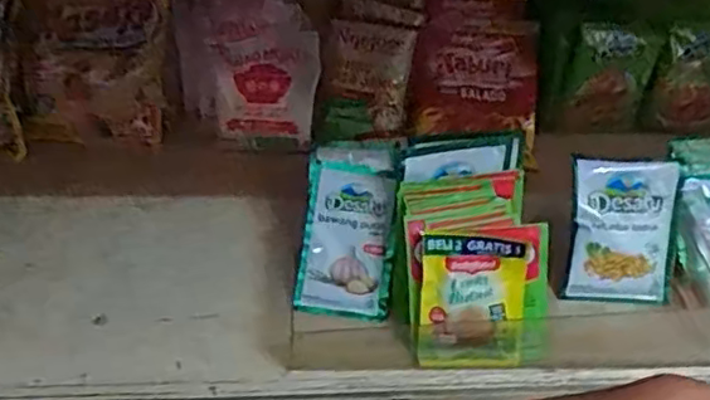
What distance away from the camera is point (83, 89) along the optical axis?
2.073ft

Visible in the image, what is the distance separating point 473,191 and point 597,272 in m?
0.12

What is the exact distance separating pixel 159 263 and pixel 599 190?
0.33 m

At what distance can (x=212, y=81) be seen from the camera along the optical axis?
24.67 inches

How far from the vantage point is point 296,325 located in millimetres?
503

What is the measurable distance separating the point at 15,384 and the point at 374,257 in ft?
0.80

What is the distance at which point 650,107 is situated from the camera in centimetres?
68.5

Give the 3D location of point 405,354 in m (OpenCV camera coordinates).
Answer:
(0.034, 0.103, 0.482)

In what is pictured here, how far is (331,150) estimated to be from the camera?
1.684 ft

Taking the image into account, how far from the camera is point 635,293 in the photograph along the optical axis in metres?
0.54

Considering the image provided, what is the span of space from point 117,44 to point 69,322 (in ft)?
0.86

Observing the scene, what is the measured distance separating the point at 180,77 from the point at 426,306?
0.32m

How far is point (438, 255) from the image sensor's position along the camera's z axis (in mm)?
466

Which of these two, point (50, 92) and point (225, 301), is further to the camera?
point (50, 92)

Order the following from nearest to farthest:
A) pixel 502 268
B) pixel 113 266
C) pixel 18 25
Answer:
pixel 502 268, pixel 113 266, pixel 18 25

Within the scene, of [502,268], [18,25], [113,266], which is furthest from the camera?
[18,25]

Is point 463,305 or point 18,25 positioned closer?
point 463,305

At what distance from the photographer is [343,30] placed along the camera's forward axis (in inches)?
25.41

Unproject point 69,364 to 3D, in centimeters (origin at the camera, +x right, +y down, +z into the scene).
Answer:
(-18.2, 10.5, 45.9)

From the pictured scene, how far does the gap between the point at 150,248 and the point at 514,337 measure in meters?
0.27

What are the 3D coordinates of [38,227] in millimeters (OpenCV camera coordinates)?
(-245, 21, 555)

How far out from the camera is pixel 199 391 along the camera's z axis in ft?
1.48

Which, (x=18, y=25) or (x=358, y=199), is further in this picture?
(x=18, y=25)
